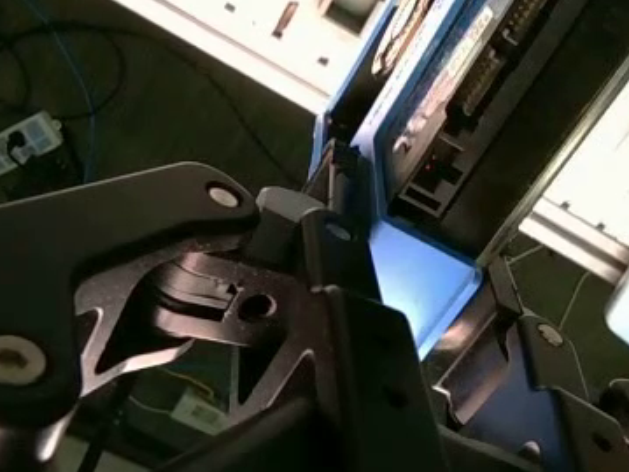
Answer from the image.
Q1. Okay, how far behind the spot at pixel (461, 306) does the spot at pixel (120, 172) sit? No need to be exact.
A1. approx. 137 centimeters

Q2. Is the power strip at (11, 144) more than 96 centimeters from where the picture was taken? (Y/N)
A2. Y

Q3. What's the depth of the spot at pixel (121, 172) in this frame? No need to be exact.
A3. approx. 151 centimeters

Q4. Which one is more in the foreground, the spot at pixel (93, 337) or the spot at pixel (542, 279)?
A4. the spot at pixel (93, 337)

